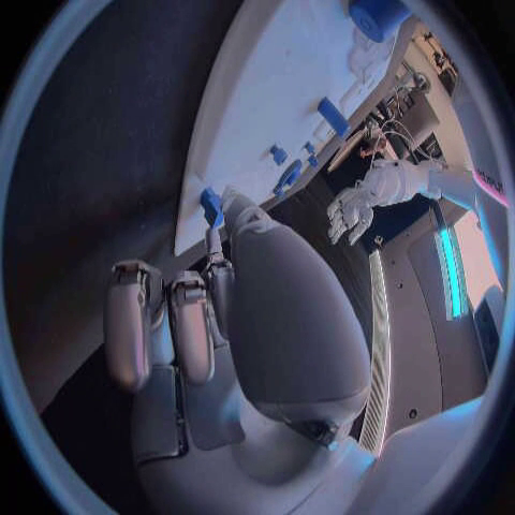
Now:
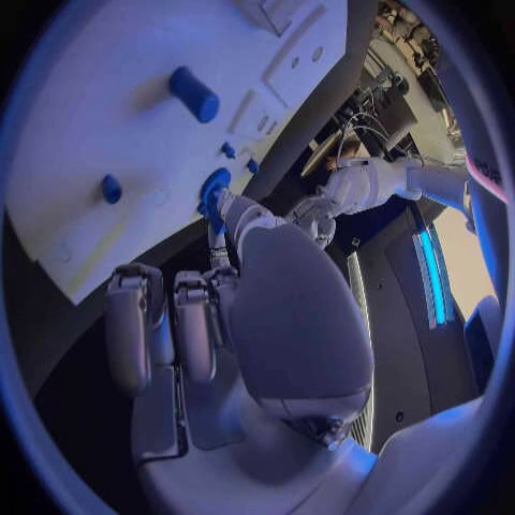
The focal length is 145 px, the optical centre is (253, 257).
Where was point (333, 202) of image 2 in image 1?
[372, 194]
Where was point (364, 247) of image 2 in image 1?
[387, 245]
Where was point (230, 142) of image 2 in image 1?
[311, 141]
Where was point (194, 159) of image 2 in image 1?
[292, 150]
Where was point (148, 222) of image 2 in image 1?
[250, 192]
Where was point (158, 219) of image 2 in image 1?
[254, 191]
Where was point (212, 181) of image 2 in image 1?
[292, 171]
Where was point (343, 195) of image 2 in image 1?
[381, 189]
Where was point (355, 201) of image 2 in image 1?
[389, 195]
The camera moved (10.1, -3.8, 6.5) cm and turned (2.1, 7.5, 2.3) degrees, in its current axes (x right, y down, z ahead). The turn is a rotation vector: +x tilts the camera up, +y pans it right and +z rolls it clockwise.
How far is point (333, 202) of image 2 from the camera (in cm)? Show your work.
Match in image 1: (372, 194)
Lens distortion: too large to triangulate
Depth by eye: about 25.4 cm
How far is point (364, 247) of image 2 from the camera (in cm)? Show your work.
Match in image 1: (387, 245)
Lens distortion: too large to triangulate
Depth by eye: about 230.5 cm
